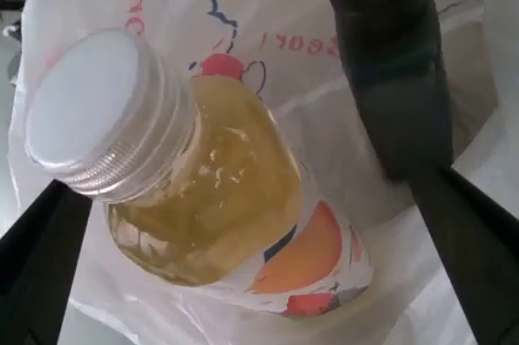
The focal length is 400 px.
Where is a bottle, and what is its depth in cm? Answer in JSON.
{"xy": [159, 142], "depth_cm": 9.0}
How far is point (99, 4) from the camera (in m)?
0.180
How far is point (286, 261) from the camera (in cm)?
13.1
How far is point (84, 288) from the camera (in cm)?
18.1
